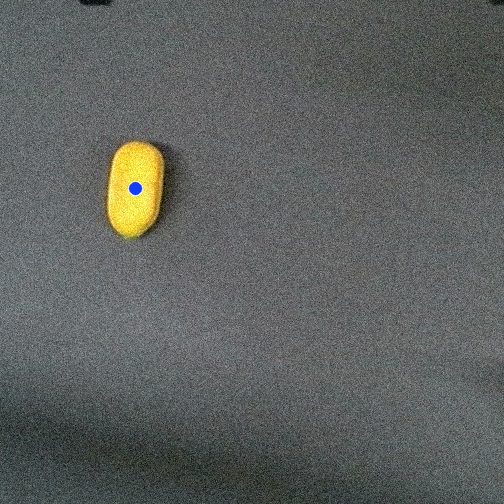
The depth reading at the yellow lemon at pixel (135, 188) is 55.6 centimetres.
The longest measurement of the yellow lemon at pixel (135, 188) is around 8.7 centimetres.
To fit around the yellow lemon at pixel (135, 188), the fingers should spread 5.0 centimetres.
